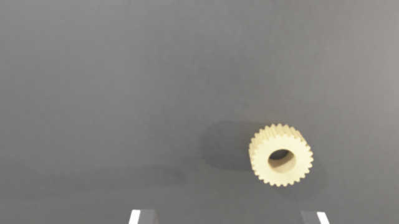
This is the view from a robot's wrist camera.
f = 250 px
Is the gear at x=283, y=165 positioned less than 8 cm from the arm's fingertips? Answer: yep
